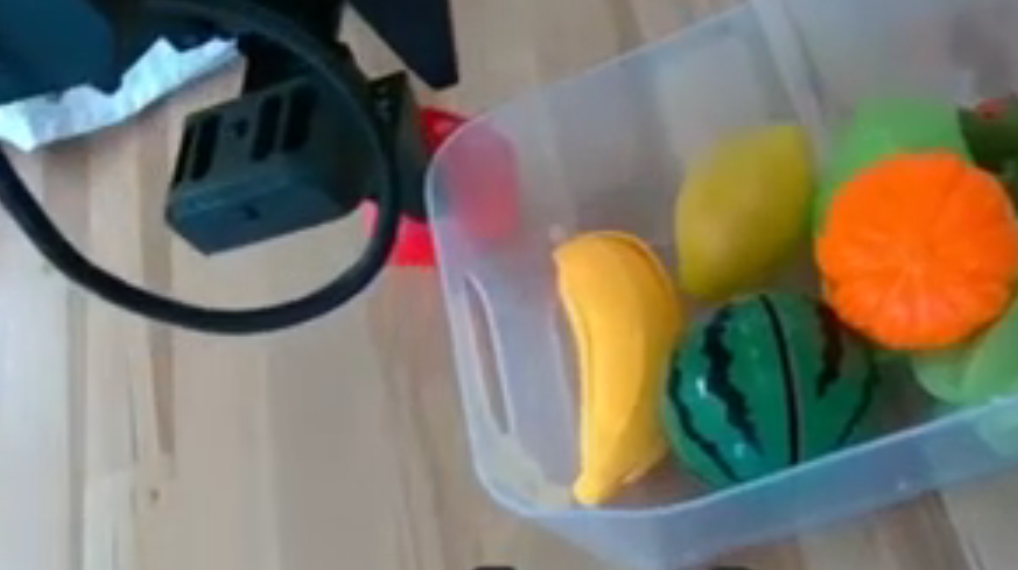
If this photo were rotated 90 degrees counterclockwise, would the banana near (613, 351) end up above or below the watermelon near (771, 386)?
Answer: Below
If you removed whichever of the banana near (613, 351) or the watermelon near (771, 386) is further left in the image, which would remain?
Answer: The watermelon
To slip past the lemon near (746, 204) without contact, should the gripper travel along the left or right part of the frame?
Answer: Left
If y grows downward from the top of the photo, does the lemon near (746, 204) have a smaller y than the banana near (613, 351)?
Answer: Yes
